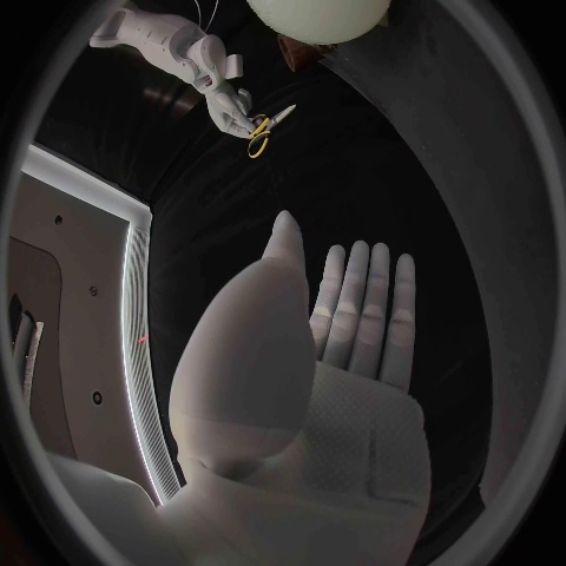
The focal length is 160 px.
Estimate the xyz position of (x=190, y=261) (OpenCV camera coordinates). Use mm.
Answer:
(-565, -109, 852)

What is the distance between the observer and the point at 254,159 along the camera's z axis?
2.381 ft

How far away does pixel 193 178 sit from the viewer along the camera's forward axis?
3.119ft

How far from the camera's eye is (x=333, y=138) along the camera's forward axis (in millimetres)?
566

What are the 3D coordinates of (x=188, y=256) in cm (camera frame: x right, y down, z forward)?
(-59.4, -13.5, 86.8)

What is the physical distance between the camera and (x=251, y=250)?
674mm

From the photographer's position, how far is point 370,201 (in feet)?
1.61

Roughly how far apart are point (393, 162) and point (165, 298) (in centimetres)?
141.1

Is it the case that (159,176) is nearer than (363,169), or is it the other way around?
(363,169)

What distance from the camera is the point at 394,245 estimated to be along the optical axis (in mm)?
447

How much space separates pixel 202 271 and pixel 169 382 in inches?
27.87

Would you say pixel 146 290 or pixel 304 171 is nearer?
pixel 304 171

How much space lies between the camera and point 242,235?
704 mm

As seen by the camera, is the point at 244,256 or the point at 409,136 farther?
the point at 244,256

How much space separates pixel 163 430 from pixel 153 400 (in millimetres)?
225

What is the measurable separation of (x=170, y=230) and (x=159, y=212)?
1.228 feet

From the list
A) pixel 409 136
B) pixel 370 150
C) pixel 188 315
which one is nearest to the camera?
pixel 409 136

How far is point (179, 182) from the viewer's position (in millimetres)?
1044

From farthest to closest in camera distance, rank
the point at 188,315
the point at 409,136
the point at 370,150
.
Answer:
the point at 188,315 > the point at 370,150 > the point at 409,136

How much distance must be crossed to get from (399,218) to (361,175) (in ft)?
0.63

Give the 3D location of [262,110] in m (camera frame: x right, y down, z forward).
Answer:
(-0.142, -0.851, 0.755)

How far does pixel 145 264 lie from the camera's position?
1.11 metres

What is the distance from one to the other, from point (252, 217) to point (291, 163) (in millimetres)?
263
